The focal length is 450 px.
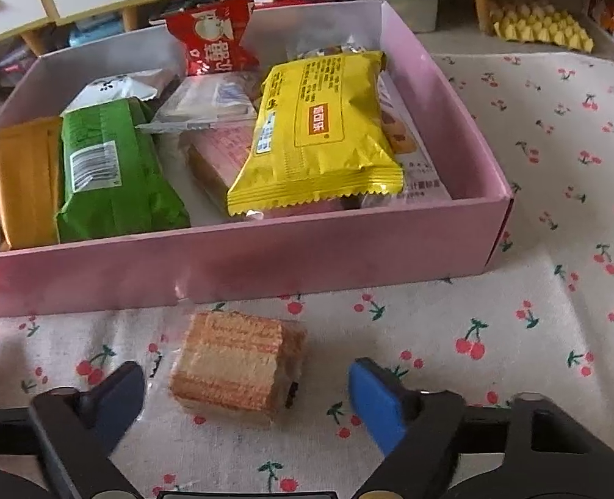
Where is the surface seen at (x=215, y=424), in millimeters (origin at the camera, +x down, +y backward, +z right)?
(63, -154, -32)

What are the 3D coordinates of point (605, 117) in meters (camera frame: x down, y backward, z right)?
(-0.090, -0.255, 0.208)

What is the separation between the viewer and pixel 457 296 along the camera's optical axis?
18.3 centimetres

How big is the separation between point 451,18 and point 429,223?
111.4cm

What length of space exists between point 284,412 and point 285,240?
0.060 meters

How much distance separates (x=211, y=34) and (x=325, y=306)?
0.171 metres

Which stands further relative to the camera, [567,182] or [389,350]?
[567,182]

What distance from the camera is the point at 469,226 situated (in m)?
0.165

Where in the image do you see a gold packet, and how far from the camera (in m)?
(27, 182), 0.192 m

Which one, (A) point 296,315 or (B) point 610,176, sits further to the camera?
(B) point 610,176

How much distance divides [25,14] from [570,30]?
1373 mm

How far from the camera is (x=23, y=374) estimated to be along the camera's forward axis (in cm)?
16.5

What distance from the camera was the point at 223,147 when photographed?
0.675 ft

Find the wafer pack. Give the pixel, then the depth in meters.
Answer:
(238, 366), 0.147 meters

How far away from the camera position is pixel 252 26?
28.3 cm

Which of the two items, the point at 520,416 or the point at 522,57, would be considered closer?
the point at 520,416

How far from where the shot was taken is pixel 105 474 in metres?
0.059

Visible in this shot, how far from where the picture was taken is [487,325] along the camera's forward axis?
173mm

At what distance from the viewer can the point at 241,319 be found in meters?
0.159
